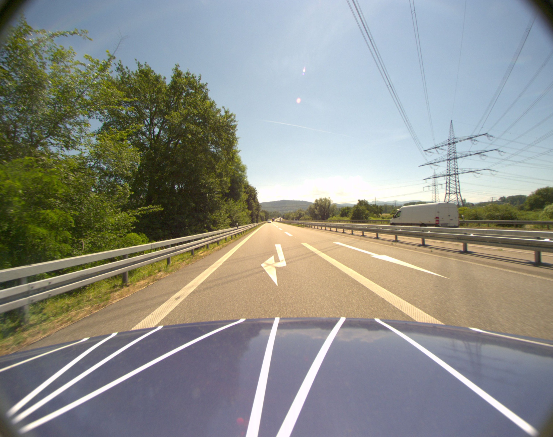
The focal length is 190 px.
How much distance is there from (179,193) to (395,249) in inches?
691

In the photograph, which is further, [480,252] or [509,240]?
[480,252]

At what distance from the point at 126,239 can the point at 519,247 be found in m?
14.3

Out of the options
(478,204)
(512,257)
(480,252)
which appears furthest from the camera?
(478,204)

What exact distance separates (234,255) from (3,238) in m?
6.43

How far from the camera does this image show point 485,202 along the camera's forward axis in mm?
14273

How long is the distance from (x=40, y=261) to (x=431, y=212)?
22.8m

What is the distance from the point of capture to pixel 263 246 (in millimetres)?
11917

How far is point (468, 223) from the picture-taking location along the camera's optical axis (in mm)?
14061

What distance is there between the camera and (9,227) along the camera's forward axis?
11.4ft

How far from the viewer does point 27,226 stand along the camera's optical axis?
3.79 metres

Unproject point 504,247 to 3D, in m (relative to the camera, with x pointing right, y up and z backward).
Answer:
(7.06, -0.83, -6.05)

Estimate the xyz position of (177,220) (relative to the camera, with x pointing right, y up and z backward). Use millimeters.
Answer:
(-8240, -6, -15927)

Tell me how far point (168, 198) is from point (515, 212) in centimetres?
5149

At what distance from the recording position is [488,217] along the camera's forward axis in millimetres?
14195

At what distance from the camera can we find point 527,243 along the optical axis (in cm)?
598

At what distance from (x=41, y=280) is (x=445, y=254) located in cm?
1167

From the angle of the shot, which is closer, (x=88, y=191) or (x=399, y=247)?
(x=88, y=191)

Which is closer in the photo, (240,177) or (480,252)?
(480,252)

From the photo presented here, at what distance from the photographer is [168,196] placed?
14.7 metres

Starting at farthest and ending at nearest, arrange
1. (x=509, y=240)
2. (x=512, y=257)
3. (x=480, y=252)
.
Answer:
(x=480, y=252) > (x=512, y=257) > (x=509, y=240)

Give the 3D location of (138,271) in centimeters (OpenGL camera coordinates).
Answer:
(-365, -132, -509)

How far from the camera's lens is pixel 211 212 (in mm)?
21488
